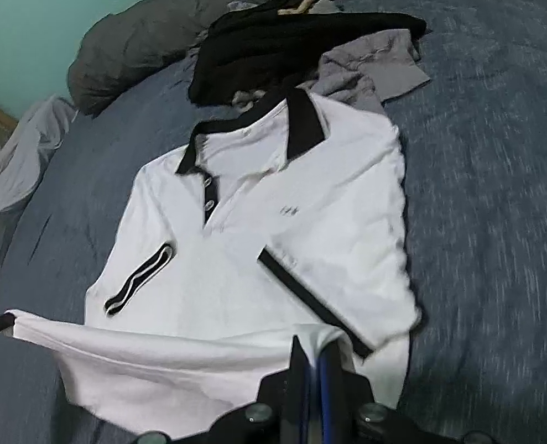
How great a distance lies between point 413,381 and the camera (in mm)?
232

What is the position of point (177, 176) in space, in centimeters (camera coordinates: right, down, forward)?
(-15.5, -7.5, 53.4)

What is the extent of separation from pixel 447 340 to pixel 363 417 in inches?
8.13

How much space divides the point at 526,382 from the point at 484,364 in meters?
0.039

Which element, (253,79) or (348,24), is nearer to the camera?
(348,24)

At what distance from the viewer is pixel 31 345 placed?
0.569 meters

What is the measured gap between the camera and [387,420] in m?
0.068

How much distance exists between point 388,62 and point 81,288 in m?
0.623

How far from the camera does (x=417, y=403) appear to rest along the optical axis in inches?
8.68

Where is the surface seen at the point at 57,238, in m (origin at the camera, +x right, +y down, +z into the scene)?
(-0.539, 0.024, 0.724)

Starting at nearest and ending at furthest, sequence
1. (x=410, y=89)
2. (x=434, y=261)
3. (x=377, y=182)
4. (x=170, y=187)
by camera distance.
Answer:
(x=434, y=261), (x=377, y=182), (x=410, y=89), (x=170, y=187)

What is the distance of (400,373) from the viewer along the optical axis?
0.777ft

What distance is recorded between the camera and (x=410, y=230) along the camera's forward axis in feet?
0.995

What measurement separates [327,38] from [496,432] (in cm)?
50.9

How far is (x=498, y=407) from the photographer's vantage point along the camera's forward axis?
18.5cm

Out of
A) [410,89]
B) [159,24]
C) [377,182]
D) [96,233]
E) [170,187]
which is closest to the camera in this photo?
[377,182]

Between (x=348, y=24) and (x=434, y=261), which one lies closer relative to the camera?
(x=434, y=261)

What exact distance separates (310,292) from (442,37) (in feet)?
1.438

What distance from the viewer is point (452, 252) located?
0.271 m

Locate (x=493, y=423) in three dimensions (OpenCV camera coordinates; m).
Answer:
(0.161, 0.148, 0.180)

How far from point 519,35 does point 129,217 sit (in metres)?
0.685

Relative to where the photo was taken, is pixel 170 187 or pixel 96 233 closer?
pixel 170 187

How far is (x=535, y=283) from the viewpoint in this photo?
21.5 centimetres
